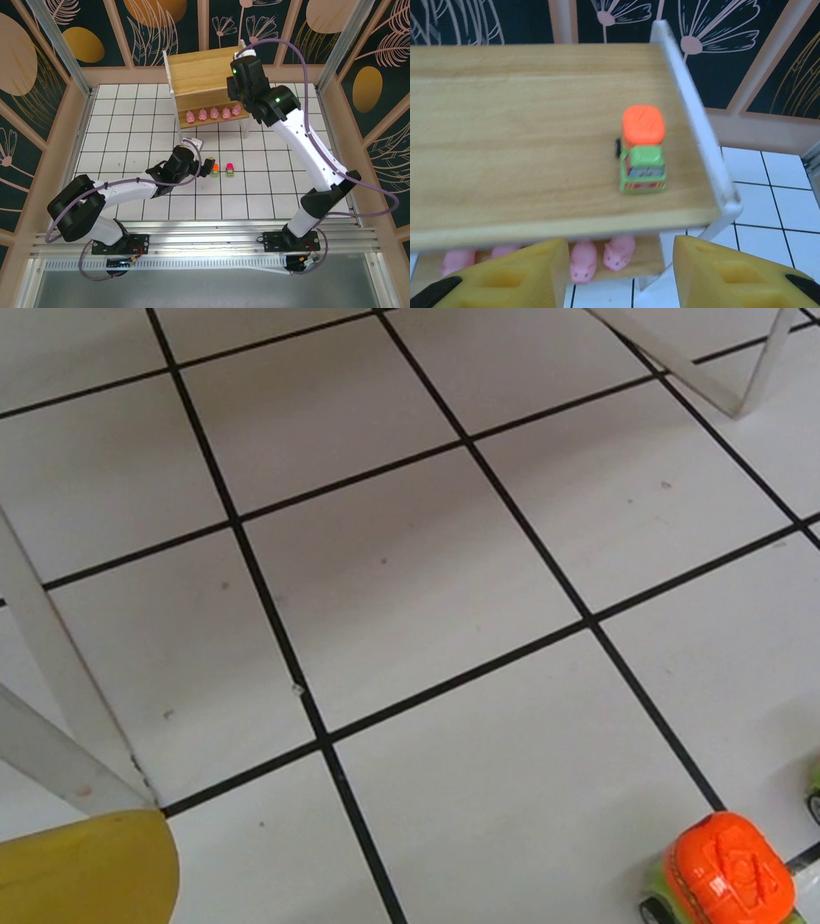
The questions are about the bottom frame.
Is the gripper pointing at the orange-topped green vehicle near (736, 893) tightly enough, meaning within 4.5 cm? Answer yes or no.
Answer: no
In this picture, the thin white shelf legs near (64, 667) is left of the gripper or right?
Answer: I'd say left.
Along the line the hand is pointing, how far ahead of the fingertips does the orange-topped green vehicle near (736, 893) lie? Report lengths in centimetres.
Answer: Something like 4.9 cm.
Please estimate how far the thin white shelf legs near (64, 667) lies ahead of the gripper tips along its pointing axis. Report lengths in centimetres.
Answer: Approximately 12.6 cm.
